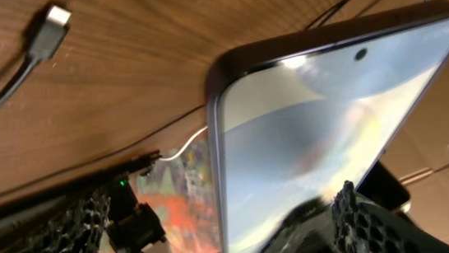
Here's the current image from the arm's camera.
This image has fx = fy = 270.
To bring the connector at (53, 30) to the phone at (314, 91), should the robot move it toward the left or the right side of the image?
right
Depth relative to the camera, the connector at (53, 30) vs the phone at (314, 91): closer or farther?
farther
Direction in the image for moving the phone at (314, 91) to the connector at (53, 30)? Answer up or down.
up
